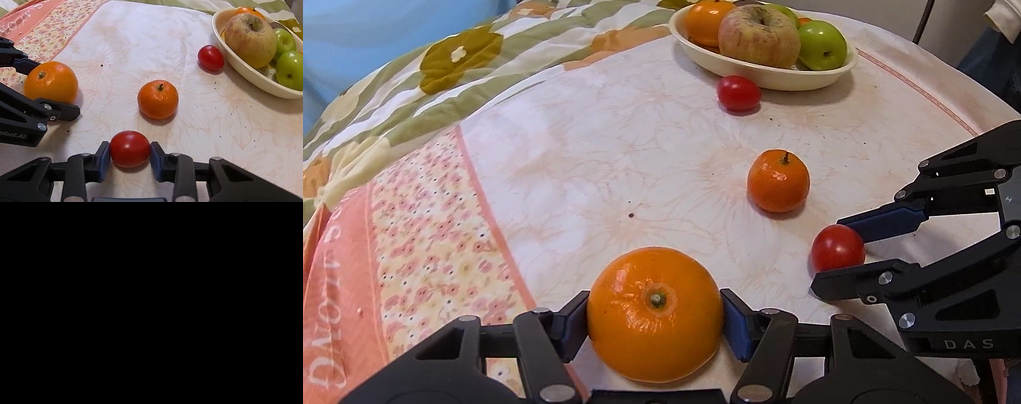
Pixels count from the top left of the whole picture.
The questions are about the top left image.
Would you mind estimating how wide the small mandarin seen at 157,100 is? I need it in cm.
Best guess: 4.0 cm.
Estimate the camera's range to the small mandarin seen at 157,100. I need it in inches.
Approximately 6.7 in.
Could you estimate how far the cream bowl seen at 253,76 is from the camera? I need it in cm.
Roughly 18.3 cm.
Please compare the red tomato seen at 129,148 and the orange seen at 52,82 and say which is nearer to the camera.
the red tomato
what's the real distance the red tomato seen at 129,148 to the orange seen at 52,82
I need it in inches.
I'd say 3.8 in.
